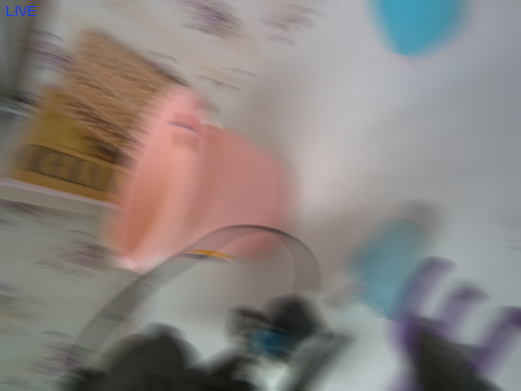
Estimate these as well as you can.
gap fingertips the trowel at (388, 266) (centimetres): 20.7
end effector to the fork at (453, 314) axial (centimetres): 8.9
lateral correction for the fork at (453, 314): right
